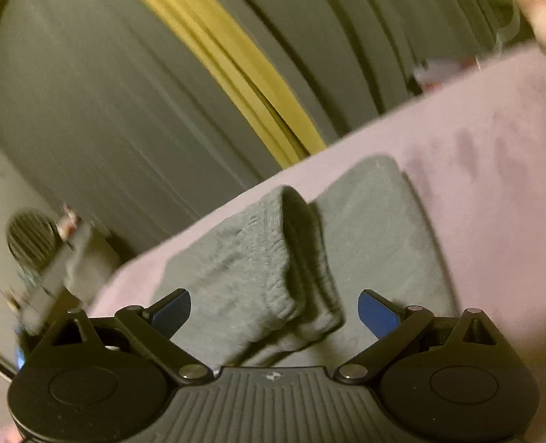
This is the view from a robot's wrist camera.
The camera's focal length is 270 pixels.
From where the camera stands, is the point at (x=159, y=33) or the point at (x=459, y=231) closer? Format: JSON -> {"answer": "point at (x=459, y=231)"}
Report the depth value at the point at (x=115, y=108). (Unit: inches) Format: JSON -> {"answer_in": 46.6}
what is the distance from camera to the point at (x=179, y=199) minus the distance to the point at (x=350, y=342)
(Unit: inches) Format: JSON -> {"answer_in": 52.5}
please estimate depth for the point at (x=337, y=345)
(Unit: inches) Format: JSON -> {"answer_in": 7.7}
Give me the depth of the point at (x=483, y=190). (Unit: inches) Format: JSON -> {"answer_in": 8.3}
